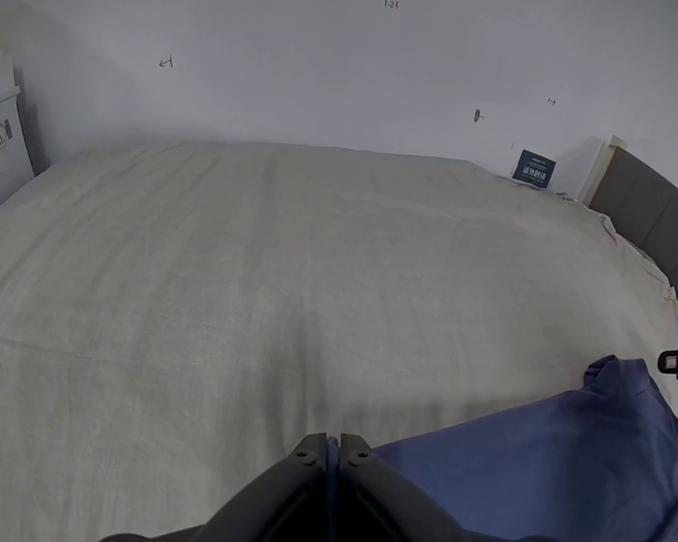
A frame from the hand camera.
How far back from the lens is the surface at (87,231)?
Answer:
0.389 metres
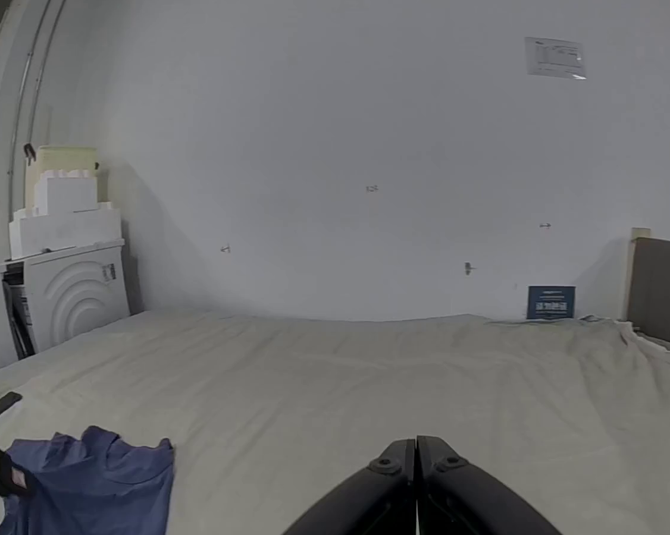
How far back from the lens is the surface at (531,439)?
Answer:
0.411 metres
